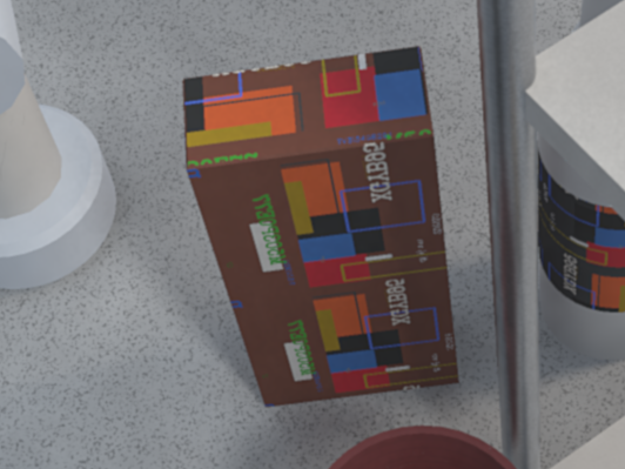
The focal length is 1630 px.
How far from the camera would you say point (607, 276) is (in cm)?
61.2

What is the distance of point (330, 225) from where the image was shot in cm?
56.2

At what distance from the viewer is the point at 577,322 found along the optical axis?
0.65 metres

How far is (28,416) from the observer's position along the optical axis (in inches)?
27.05

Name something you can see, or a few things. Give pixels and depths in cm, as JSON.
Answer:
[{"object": "box", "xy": [327, 222], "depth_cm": 56.1}]

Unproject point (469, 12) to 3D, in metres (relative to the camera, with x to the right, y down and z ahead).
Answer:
(0.075, -0.106, 0.774)

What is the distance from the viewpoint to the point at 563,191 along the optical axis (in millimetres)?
580

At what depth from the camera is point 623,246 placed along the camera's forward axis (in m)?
0.59

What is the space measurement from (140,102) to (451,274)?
177 mm

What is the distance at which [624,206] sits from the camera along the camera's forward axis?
39.3cm

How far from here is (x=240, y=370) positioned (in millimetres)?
686

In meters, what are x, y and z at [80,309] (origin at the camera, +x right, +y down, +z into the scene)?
(-0.102, 0.033, 0.712)
